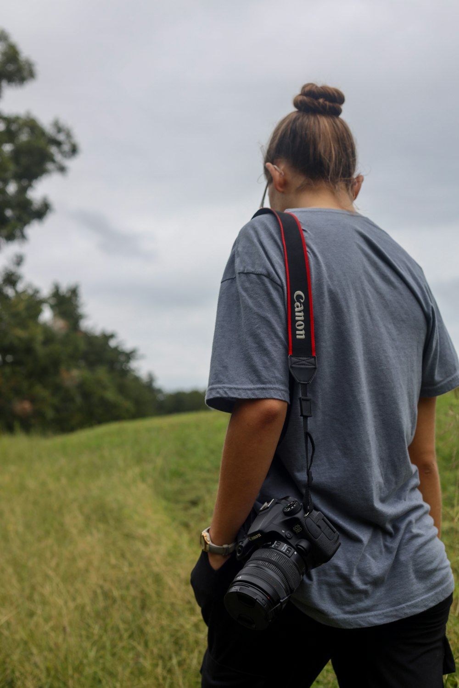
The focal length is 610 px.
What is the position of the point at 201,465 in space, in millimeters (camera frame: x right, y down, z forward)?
(-315, 1382, 6863)

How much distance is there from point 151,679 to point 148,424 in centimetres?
942

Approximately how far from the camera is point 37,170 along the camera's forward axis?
1891 cm

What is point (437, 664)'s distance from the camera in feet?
4.59

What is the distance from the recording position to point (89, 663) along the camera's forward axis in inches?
119

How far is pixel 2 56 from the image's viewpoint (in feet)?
59.2

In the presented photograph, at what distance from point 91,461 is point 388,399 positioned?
301 inches

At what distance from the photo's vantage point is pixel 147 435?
10047 millimetres

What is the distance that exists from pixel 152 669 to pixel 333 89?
2659 mm

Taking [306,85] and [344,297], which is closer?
[344,297]

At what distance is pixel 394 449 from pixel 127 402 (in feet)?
90.3

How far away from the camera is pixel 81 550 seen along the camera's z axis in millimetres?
4559

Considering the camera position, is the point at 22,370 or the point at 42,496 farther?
the point at 22,370

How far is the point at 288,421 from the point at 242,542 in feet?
0.93

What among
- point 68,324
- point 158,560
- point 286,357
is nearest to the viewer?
point 286,357

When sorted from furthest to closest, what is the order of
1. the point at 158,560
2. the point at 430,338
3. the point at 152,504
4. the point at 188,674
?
1. the point at 152,504
2. the point at 158,560
3. the point at 188,674
4. the point at 430,338

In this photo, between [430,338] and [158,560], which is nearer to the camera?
[430,338]

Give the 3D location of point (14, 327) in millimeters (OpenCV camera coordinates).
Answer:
(-6225, -485, 17516)

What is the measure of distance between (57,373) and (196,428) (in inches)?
529

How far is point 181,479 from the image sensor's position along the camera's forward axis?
6.61 metres

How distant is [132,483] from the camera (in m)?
6.72

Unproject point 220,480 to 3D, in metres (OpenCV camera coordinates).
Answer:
(-0.02, 0.30, 1.32)

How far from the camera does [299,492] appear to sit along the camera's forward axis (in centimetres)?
135
